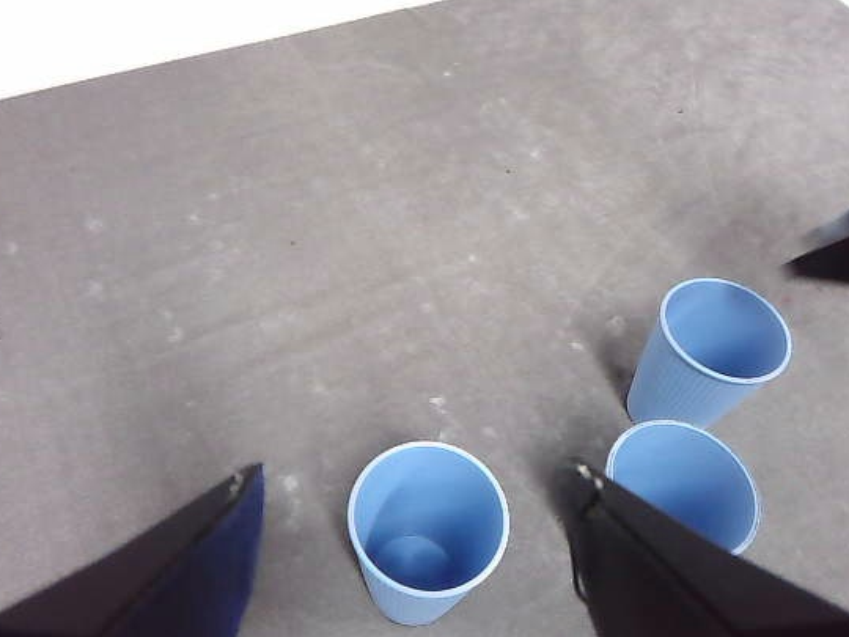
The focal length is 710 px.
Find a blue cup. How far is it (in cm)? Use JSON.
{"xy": [426, 505], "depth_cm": 44.1}
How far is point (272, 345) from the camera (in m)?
0.555
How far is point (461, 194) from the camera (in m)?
0.675
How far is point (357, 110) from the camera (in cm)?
73.4
